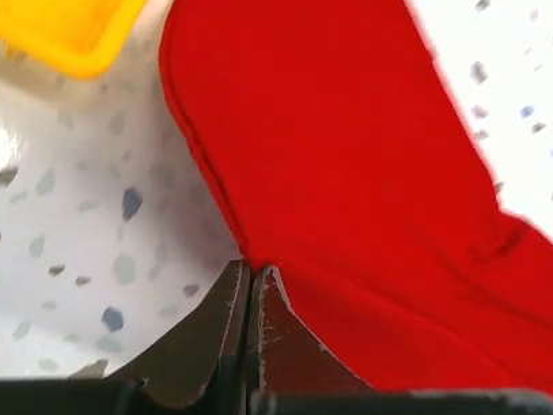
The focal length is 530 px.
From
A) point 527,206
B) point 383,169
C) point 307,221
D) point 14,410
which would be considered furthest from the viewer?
point 527,206

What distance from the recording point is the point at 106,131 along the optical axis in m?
0.336

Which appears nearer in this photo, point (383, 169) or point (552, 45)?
point (383, 169)

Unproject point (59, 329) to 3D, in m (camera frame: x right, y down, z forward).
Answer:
(-0.130, 0.073, 0.320)

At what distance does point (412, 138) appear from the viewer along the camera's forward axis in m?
0.430

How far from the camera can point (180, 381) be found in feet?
0.238

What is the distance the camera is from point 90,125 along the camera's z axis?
0.332 metres

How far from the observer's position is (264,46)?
14.59 inches

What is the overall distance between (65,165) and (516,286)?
36.8 cm

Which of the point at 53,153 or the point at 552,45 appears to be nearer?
the point at 53,153

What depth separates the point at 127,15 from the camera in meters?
0.283

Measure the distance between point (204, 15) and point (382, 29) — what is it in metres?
0.153

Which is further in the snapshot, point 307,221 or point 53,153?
point 307,221

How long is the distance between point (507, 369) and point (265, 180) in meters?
0.261

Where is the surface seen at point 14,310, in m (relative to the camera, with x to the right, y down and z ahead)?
(-0.152, 0.060, 0.309)

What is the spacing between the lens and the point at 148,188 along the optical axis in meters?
0.347

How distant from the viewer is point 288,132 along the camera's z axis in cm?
37.4

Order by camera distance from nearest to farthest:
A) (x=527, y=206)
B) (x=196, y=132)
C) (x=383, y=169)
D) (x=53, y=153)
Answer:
1. (x=53, y=153)
2. (x=196, y=132)
3. (x=383, y=169)
4. (x=527, y=206)

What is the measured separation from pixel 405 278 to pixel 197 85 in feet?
0.689

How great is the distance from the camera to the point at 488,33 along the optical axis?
19.57 inches

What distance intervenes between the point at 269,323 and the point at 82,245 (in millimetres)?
256

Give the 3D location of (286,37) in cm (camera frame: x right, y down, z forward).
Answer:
(0.7, -12.3, 38.0)

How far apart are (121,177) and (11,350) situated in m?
0.119
